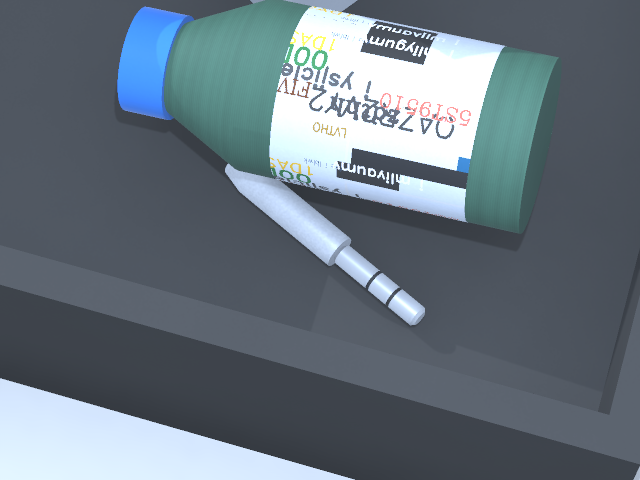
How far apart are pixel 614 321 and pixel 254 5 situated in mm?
134

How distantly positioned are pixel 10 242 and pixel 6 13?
0.075 m

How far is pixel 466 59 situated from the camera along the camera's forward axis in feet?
1.858

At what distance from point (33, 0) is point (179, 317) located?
158mm

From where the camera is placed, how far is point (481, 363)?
591 mm

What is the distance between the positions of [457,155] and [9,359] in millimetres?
133

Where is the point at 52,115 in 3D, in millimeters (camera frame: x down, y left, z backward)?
(-36, 78, -622)

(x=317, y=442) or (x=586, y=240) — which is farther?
(x=586, y=240)

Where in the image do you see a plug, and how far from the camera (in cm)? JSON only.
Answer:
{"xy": [323, 239], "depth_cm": 59.6}

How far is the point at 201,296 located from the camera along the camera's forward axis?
0.599 m

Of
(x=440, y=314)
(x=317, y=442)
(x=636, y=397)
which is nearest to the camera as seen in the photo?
(x=636, y=397)

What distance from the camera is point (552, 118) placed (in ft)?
1.952

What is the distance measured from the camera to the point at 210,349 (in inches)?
20.47

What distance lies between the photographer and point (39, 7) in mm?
636

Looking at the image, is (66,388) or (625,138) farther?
(625,138)

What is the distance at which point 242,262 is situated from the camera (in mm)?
603

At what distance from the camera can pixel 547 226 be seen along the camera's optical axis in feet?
1.996

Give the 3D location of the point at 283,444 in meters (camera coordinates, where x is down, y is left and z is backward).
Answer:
(0.055, 0.010, -0.571)
